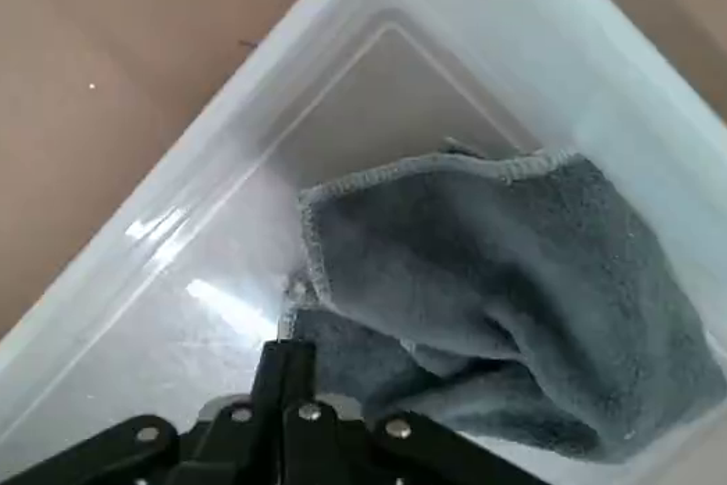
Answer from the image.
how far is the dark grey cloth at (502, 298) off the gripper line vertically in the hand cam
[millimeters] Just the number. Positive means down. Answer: -11
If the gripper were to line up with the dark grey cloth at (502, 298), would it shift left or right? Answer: right
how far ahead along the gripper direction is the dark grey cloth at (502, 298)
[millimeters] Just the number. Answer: 25
